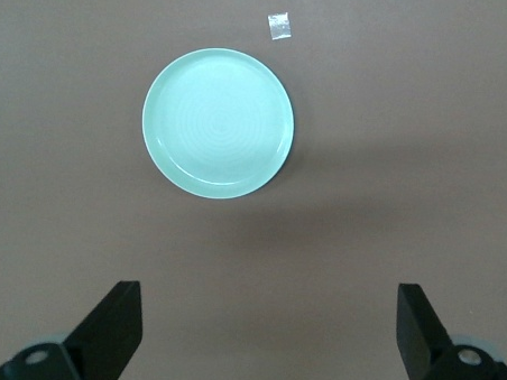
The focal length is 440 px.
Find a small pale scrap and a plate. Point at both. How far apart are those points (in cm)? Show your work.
Small pale scrap: at (278, 22), depth ≈ 52.6 cm
Plate: at (219, 123), depth ≈ 53.9 cm
Offset in the image plane ≈ 14.3 cm
Depth offset = 53.9 − 52.6 = 1.3 cm
Total distance = √(offset in the image plane² + depth offset²) = √(14.3² + 1.3²) = 14.4 cm
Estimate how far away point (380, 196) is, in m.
0.551
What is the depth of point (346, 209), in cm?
55.5
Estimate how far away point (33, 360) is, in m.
0.102
